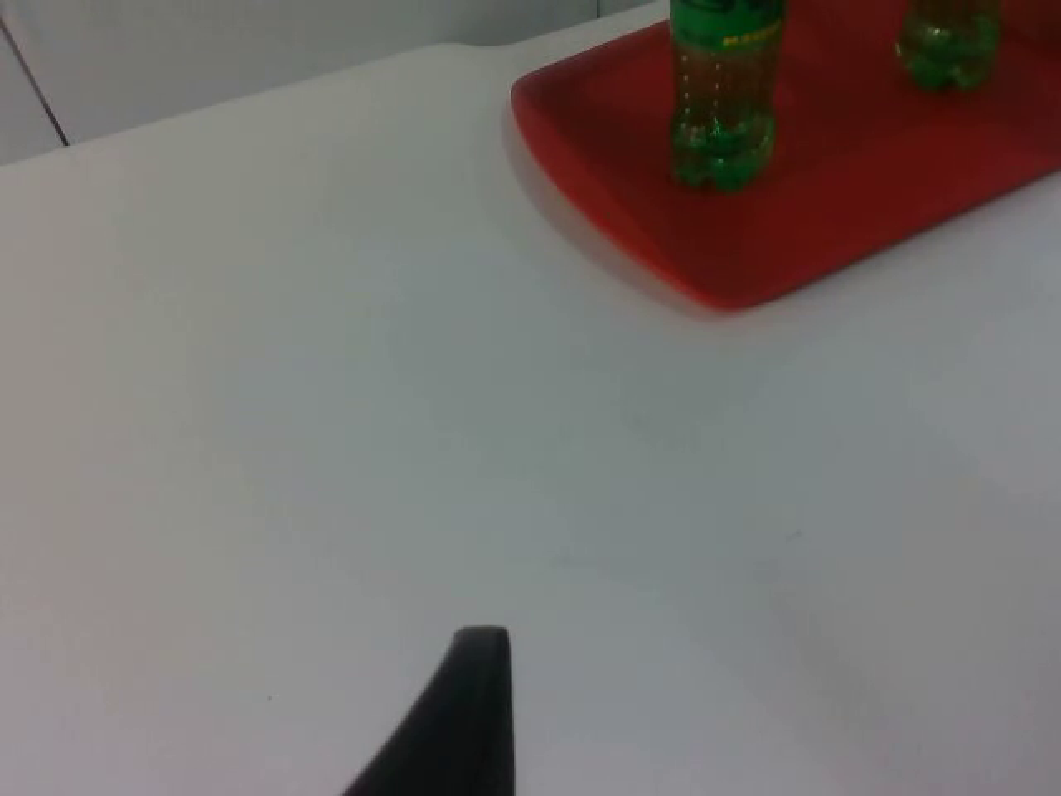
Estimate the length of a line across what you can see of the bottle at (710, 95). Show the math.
Physical size ≈ 5.2 cm
Endpoints: (677, 95), (771, 95)
Size in pixels = 771 − 677 = 94 px
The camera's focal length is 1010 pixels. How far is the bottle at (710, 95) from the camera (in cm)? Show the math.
Distance = focal length × physical size / size in pixels = 1010 × 5.2 / 94 = 55.9 cm
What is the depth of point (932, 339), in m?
0.53
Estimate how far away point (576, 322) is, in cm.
55.4
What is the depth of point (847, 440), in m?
0.49
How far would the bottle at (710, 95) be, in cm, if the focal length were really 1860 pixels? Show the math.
Distance = focal length × physical size / size in pixels = 1860 × 5.2 / 94 = 102.9 cm
